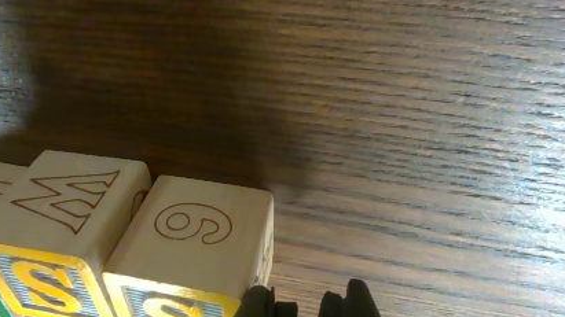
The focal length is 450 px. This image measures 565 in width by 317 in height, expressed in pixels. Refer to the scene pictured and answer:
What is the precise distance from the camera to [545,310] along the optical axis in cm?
12.0

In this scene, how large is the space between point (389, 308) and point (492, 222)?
0.145ft

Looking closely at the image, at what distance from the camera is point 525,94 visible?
8.2 cm

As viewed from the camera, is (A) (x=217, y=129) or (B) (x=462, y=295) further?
(B) (x=462, y=295)

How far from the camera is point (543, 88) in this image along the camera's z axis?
0.264 ft

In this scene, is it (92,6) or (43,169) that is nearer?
(92,6)

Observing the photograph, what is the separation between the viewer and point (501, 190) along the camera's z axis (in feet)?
0.32

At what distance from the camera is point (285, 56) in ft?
0.28

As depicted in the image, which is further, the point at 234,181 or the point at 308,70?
the point at 234,181

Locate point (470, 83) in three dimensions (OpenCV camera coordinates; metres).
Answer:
(0.035, -0.014, 0.083)

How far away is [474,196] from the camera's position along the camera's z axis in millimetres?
100

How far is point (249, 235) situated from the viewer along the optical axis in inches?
3.90

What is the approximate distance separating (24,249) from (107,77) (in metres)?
0.04

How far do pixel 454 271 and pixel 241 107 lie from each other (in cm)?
7.0

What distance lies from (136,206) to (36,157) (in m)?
0.04

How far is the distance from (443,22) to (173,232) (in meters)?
0.07

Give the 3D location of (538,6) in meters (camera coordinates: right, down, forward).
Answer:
(0.042, -0.025, 0.072)

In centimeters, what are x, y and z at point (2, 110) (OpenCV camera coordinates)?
(-7.1, -1.2, 11.1)

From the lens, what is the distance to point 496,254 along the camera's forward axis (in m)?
0.11

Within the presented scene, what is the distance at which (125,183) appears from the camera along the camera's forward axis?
0.345 feet
